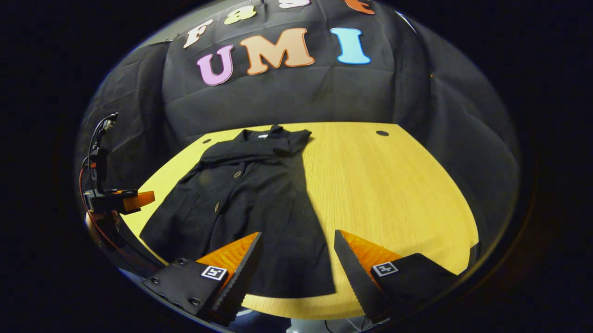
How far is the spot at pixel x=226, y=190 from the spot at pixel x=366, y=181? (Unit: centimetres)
29.0
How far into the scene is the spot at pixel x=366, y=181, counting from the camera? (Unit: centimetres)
28.6
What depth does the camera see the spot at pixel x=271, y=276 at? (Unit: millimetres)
164
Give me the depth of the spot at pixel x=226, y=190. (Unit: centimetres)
30.2
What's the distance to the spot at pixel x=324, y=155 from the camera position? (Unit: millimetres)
391
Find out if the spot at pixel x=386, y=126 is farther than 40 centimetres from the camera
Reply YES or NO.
YES.
